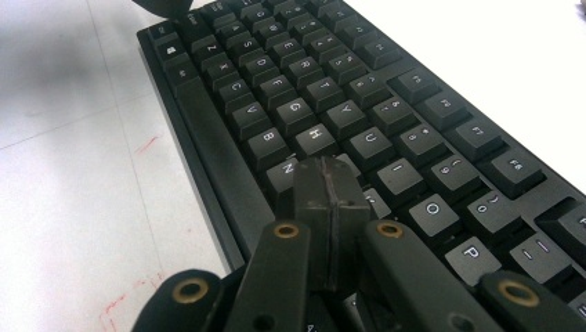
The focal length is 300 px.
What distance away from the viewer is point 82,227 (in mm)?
138

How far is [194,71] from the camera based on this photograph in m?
0.164

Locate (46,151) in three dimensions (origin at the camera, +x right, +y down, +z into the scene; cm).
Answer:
(-13.5, -0.8, 16.3)

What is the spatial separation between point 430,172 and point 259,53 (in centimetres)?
10.9

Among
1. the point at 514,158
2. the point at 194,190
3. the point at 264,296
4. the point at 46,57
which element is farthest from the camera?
the point at 46,57

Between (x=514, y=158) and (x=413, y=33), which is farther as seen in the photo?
(x=413, y=33)

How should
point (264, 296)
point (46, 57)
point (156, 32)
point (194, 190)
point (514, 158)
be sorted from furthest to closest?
point (46, 57) > point (156, 32) > point (194, 190) > point (514, 158) > point (264, 296)

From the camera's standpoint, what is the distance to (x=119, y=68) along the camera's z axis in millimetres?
197

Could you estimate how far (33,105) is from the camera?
18.3cm

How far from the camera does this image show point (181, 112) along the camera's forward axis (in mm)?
152

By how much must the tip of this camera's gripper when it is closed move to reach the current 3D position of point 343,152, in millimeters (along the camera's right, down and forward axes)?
(13, -12, 19)

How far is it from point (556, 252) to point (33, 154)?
23.9 cm

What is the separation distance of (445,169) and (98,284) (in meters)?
0.148

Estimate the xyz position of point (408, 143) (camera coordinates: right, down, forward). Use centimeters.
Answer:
(4.8, -0.9, 12.5)

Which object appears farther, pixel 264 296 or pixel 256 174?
pixel 256 174

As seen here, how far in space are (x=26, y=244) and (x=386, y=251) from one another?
0.158 metres

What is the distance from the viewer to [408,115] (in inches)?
5.25

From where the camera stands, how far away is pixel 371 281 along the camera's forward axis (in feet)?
0.229

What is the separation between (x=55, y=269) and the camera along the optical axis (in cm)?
12.8

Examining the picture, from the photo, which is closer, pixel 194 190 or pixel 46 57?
pixel 194 190

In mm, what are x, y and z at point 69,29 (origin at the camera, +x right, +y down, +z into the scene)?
(-168, -102, 225)

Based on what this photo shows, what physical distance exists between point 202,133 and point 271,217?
2.28 inches

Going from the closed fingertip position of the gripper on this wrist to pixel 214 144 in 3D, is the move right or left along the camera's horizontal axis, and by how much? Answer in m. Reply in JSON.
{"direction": "left", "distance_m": 0.044}

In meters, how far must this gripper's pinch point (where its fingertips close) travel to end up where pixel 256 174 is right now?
0.031

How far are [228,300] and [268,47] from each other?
0.147 m

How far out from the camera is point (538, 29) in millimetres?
194

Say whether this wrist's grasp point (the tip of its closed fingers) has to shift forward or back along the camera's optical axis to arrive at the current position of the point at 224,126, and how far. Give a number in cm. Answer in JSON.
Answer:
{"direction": "forward", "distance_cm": 3.0}
